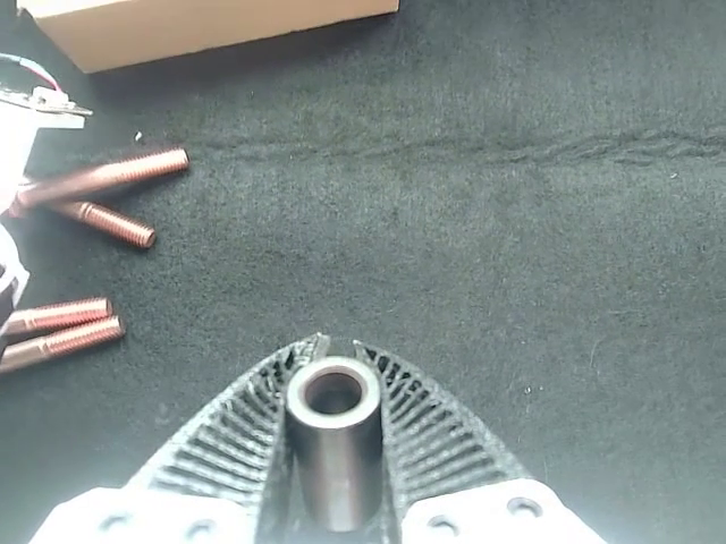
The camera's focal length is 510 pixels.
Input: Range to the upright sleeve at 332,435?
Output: Roughly 99 mm.
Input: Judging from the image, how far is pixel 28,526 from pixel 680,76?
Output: Roughly 351 mm.
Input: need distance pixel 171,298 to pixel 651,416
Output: Roughly 208 mm.
